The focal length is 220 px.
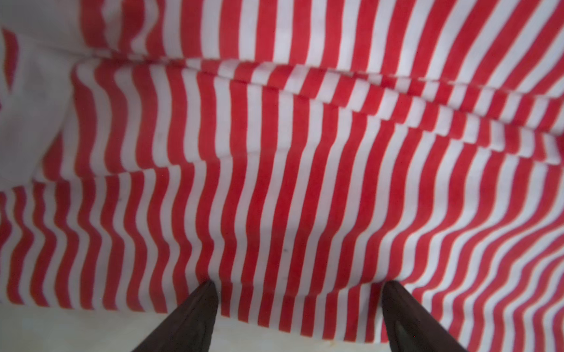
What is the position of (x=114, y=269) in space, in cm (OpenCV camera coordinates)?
(-7.5, 4.0, 10.3)

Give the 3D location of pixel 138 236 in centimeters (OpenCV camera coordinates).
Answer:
(-6.1, 2.4, 9.8)

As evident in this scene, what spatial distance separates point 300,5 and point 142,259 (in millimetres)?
113

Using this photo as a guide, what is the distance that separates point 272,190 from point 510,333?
0.416ft

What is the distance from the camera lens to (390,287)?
0.087 metres

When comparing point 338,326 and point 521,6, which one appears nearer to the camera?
point 521,6

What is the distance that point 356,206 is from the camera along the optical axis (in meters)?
0.088

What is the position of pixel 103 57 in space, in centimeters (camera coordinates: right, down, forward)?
(-6.2, -3.9, 8.0)

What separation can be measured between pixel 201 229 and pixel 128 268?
0.040 meters

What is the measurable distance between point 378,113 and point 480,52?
34 mm

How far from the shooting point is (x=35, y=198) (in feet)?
0.318

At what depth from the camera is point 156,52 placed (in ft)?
0.246

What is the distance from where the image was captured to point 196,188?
0.091m

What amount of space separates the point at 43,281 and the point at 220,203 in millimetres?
89

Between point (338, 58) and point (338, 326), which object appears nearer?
point (338, 58)

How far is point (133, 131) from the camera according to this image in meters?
0.085

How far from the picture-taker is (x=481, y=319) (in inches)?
3.77

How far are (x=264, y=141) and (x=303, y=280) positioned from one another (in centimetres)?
6.0

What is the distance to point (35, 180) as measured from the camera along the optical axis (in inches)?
3.71

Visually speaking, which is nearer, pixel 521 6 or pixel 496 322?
pixel 521 6

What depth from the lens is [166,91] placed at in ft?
0.263
